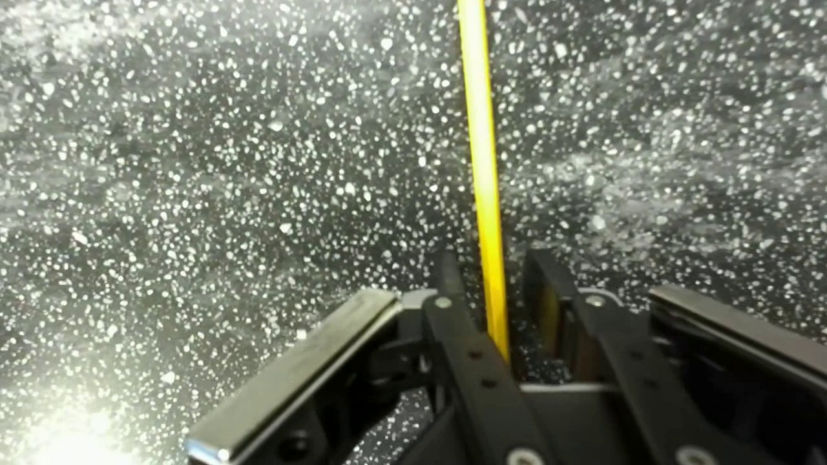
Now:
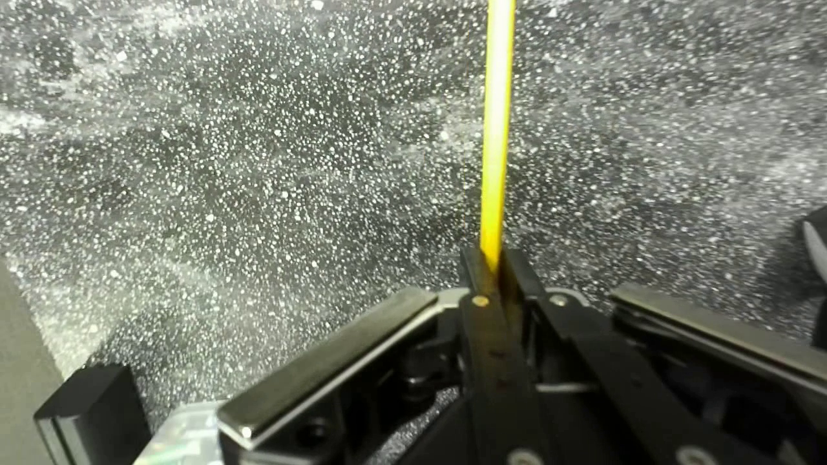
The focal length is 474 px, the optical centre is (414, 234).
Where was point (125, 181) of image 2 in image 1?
[10, 321]
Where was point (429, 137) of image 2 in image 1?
[567, 226]
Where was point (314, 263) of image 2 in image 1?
hidden
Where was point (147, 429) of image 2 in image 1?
out of view
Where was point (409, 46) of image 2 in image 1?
[537, 59]
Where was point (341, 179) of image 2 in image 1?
hidden
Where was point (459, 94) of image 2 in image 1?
[629, 146]
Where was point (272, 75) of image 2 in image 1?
[272, 123]
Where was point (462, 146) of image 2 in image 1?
[628, 241]
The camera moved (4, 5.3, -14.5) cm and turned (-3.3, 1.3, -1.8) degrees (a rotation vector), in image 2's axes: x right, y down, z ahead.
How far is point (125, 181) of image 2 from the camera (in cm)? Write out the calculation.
Match in image 1: (10, 321)
Lens distortion: small
Without the rotation = (10, 321) rotated by (3.3, -1.3, 1.8) degrees = (-8, 281)
Disparity in x = -8 - 125 = -133 px
Pixels from centre = -8 - 414 = -422 px
Depth = (focal length × move right - pixels from centre × move ahead) / disparity = (474 × 4 - (-422) × (-14.5)) / (-133) = (1896 - 6119) / (-133) = -4223 / (-133) = 31.8 cm
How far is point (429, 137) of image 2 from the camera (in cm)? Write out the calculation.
Match in image 1: (567, 226)
Lens distortion: small
Without the rotation = (567, 226) rotated by (3.3, -1.3, 1.8) degrees = (556, 203)
Disparity in x = 556 - 429 = 127 px
Pixels from centre = 556 - 414 = 142 px
Depth = (focal length × move right - pixels from centre × move ahead) / disparity = (474 × 4 - 142 × (-14.5)) / 127 = (1896 - (-2059)) / 127 = 3955 / 127 = 31.1 cm
